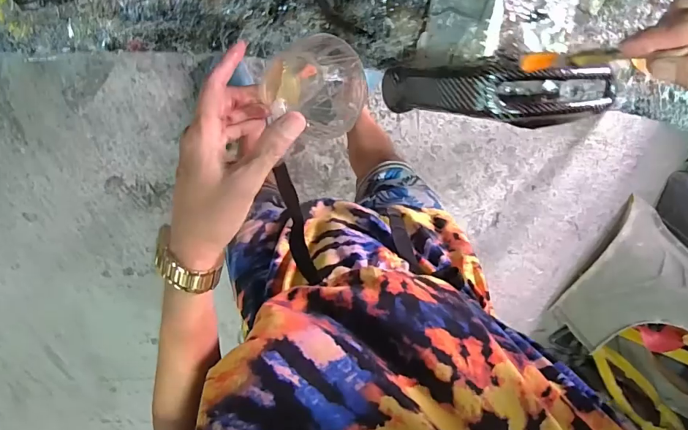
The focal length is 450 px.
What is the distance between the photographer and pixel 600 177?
1737 millimetres

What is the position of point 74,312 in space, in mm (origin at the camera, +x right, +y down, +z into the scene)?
(-877, 312, 1230)

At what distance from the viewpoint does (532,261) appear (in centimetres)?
183.1

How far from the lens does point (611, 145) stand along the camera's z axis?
1650 mm

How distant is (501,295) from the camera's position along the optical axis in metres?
1.90

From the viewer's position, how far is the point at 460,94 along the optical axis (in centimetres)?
36.2

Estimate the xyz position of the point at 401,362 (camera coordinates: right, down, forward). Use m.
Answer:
(0.040, 0.109, 0.319)

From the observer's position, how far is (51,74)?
95.1cm

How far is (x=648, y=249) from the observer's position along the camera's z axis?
67.17 inches

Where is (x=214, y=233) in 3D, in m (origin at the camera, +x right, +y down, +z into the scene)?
(-0.090, 0.013, 0.303)

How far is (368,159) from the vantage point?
94.2cm

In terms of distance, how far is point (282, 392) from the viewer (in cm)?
26.7
